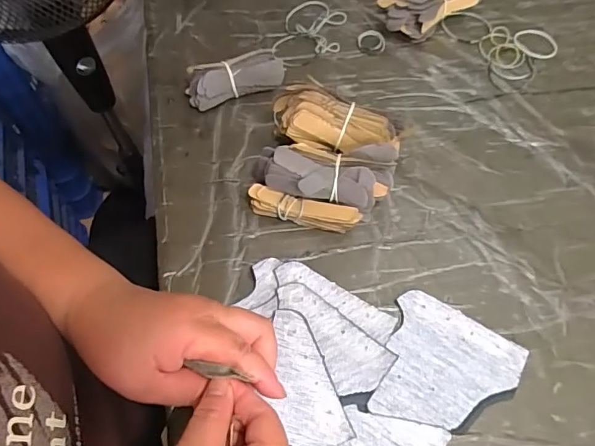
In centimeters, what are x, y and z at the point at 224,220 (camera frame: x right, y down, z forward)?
(-6.7, -0.2, 43.4)

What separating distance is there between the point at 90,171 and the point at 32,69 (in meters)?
0.267

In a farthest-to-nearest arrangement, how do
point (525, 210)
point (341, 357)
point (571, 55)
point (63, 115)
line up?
point (63, 115)
point (571, 55)
point (525, 210)
point (341, 357)

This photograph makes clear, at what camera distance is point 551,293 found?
0.424m

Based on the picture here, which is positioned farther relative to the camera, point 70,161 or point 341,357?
point 70,161

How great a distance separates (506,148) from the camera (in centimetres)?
49.8

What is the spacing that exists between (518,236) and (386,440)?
22.0cm

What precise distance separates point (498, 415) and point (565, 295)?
123mm

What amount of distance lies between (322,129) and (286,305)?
0.164m

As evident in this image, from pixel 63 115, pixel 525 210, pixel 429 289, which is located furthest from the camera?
pixel 63 115

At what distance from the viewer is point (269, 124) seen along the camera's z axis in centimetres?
49.0

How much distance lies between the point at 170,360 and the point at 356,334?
0.163 m

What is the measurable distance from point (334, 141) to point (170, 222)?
0.549 feet

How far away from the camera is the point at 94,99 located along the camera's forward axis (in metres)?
0.781

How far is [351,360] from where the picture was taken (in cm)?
37.1

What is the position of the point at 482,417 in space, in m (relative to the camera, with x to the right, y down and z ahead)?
(0.137, 0.146, 0.370)

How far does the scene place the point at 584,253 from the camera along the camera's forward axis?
0.444 meters

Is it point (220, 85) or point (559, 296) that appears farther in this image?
point (220, 85)

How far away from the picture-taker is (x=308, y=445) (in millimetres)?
345

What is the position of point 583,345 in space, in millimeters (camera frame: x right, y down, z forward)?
(228, 98, 401)

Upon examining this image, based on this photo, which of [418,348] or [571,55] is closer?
[418,348]

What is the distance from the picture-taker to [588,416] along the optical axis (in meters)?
0.376

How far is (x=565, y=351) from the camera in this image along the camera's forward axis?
39.9 centimetres
